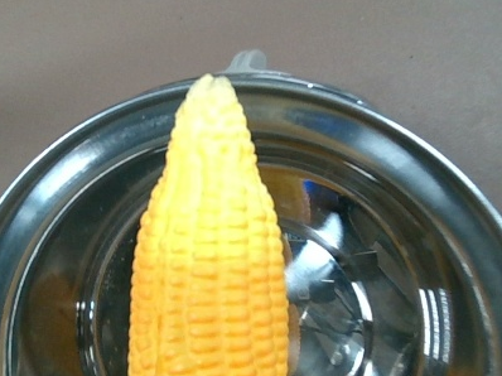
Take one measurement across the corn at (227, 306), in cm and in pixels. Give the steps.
Physical size ≈ 4.2 cm
Opposite edges: (131, 306), (288, 306)
Size in the image = 288 - 131 = 157 px
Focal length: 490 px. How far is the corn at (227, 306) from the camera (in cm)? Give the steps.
Depth = focal length · physical size / size in the image = 490 · 4.2 / 157 = 13.1 cm
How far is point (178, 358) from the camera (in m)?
0.123
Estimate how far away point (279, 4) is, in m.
0.303
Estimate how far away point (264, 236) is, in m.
0.129
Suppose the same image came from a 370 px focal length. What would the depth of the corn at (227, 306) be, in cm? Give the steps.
Depth = focal length · physical size / size in the image = 370 · 4.2 / 157 = 9.9 cm
